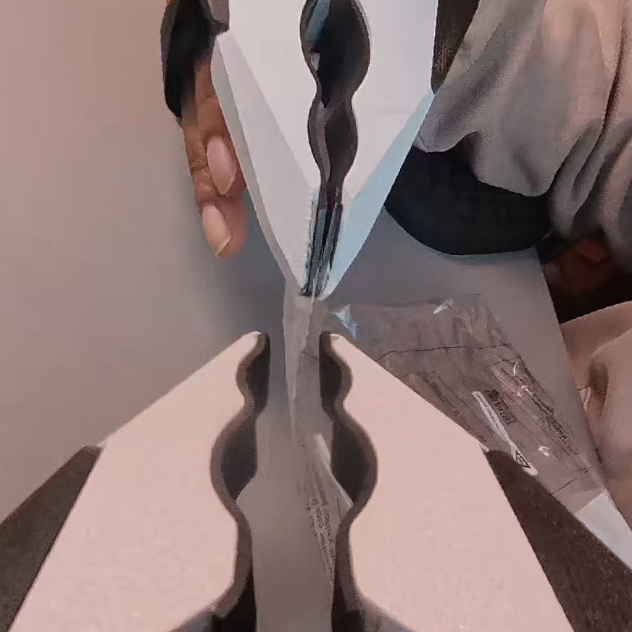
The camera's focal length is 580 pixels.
Is the camera more than 100 mm away from the spot at (465,519)?
Answer: no
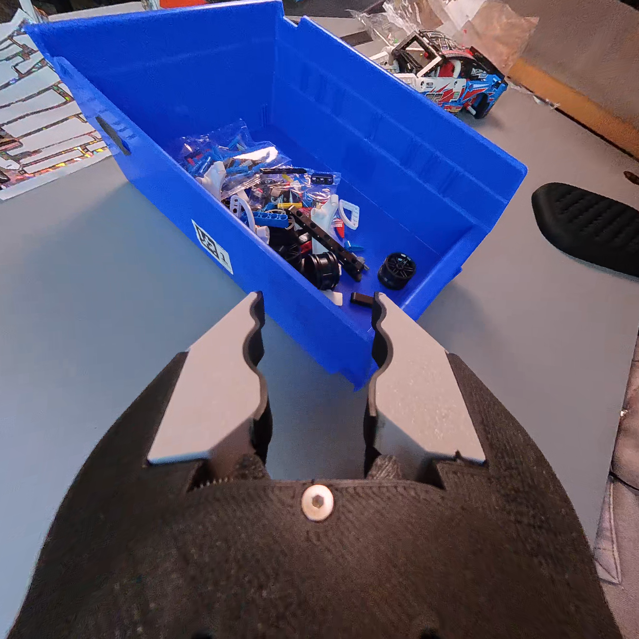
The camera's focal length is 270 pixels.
Is the camera more than 80 mm away from the spot at (450,591)?
Answer: no
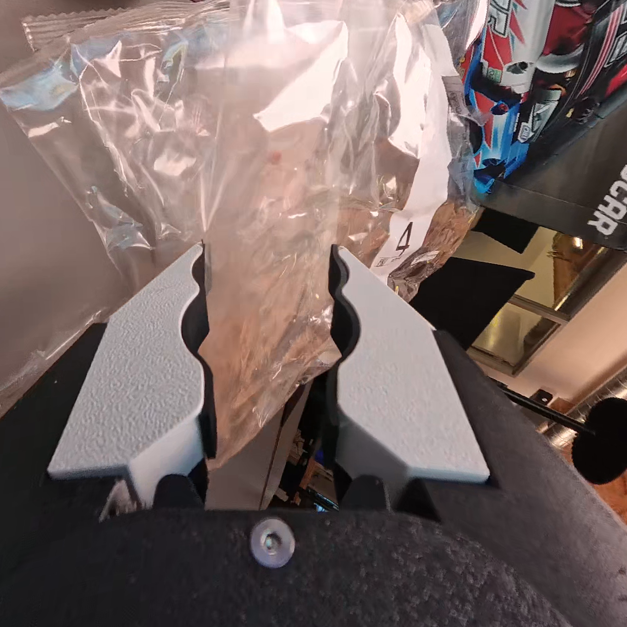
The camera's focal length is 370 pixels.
Is the camera more than 77 mm away from the spot at (202,206)?
Answer: yes
